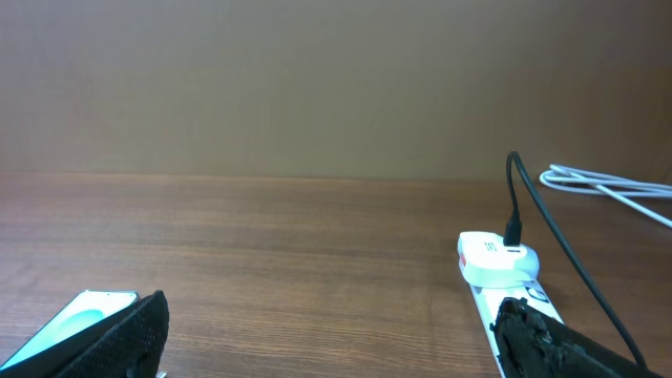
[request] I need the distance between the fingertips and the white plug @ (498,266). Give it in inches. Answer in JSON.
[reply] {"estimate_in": 11.2}
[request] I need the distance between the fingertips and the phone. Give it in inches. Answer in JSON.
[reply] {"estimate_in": 14.1}
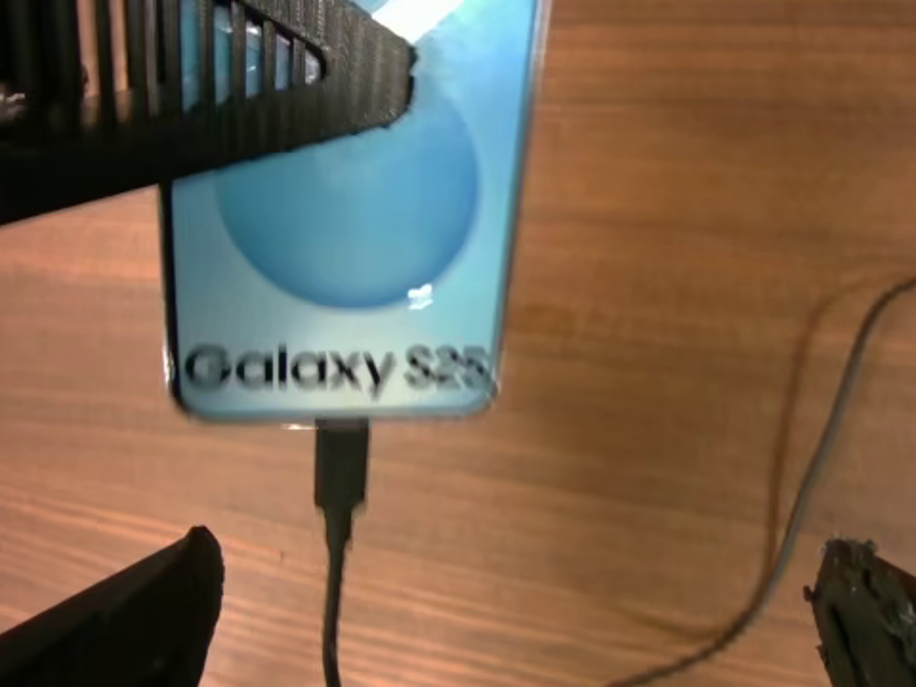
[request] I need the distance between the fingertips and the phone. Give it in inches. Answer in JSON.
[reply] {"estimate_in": 2.9}
